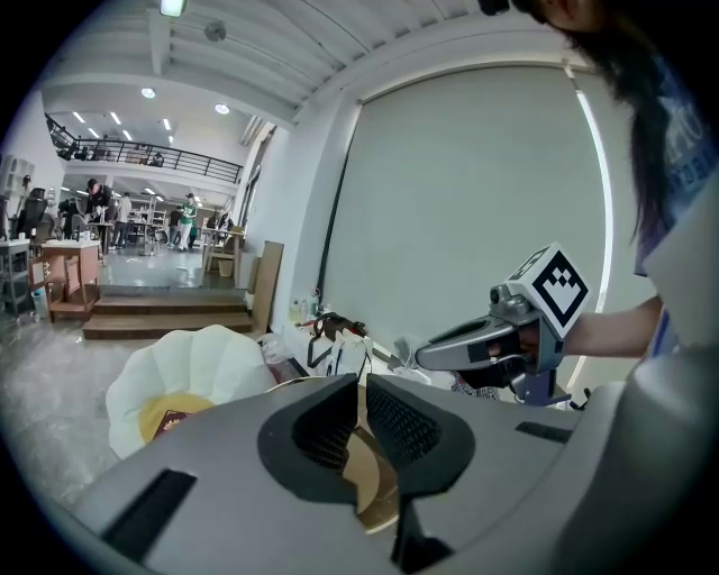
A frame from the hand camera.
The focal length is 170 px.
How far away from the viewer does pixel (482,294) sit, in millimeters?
676 millimeters
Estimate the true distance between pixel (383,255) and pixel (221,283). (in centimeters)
231.2 centimeters
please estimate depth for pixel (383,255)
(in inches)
41.1 inches
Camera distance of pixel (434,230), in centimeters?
82.8 centimeters
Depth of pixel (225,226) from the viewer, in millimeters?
4185 millimeters
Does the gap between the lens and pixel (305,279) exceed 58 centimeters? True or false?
true
